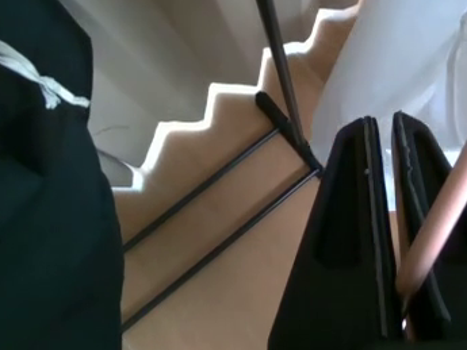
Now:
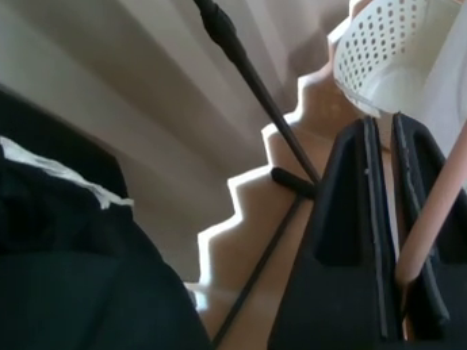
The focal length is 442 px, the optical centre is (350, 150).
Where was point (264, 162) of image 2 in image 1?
[253, 82]
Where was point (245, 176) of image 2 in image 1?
[230, 87]
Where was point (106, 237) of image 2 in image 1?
[42, 136]
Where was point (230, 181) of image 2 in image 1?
[213, 86]
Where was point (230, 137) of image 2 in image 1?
[228, 44]
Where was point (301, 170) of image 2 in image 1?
[282, 103]
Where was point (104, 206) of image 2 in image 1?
[51, 105]
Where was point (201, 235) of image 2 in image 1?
[161, 124]
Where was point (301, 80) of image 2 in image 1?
[322, 12]
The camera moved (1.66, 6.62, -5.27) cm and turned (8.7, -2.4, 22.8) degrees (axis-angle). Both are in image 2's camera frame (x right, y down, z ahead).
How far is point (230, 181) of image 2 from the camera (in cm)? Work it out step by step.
Match in image 1: (213, 86)
Lens distortion: small
With the camera's turn undone = (213, 86) rotated by (-8.7, 2.4, -22.8) degrees = (232, 206)
Parallax in y = 206 − 181 = 25 px
Pixels from centre = 206 − 150 = 56 px
Depth = (focal length × move down − pixels from centre × move ahead) / parallax = (442 × 6.62 − 56 × (-5.27)) / 25 = (2926.04 − (-295.12)) / 25 = 3221.16 / 25 = 128.8 cm
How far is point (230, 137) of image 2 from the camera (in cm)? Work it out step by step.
Match in image 1: (228, 44)
Lens distortion: small
With the camera's turn undone = (228, 44) rotated by (-8.7, 2.4, -22.8) degrees = (231, 162)
Parallax in y = 162 − 137 = 25 px
Pixels from centre = 162 − 150 = 12 px
Depth = (focal length × move down − pixels from centre × move ahead) / parallax = (442 × 6.62 − 12 × (-5.27)) / 25 = (2926.04 − (-63.24)) / 25 = 2989.28 / 25 = 119.6 cm
